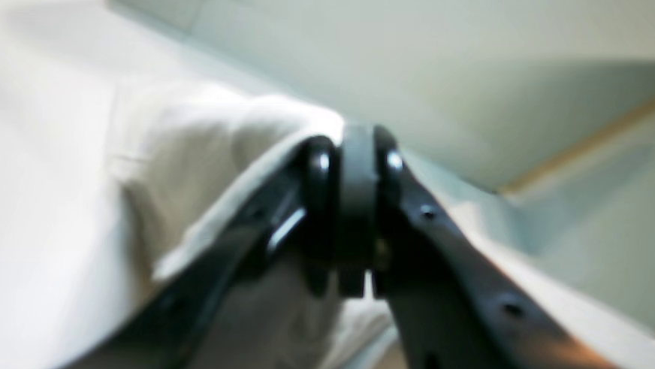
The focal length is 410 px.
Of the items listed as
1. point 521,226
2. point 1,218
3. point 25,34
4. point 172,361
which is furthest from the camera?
point 521,226

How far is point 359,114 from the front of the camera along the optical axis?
668mm

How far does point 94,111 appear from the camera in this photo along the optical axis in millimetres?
441

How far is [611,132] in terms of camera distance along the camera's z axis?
0.683 meters

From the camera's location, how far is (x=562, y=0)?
50.3cm

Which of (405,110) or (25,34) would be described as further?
(405,110)

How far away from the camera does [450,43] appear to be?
1.833 feet

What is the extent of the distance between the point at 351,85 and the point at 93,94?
0.341 metres

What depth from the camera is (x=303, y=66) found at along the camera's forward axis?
59.7 cm

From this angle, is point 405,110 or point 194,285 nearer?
point 194,285

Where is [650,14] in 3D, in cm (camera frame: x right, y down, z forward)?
(42.8, -22.5, 51.3)

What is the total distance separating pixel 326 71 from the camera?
60.3 centimetres

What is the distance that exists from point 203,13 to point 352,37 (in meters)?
0.198

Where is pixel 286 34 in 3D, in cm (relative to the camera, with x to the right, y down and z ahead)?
(-5.5, -20.5, 55.7)

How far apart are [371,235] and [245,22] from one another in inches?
20.27

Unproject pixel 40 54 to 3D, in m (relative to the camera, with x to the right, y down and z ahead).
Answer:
(-0.307, -0.140, 0.445)

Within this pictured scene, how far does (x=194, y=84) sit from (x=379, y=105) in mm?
280

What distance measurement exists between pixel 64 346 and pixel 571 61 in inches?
26.78

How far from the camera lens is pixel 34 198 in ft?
1.203

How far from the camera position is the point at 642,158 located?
679mm

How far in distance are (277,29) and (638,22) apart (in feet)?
1.588

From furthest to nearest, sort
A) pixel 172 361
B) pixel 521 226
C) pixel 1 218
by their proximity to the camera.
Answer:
1. pixel 521 226
2. pixel 1 218
3. pixel 172 361

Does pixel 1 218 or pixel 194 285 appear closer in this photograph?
pixel 194 285
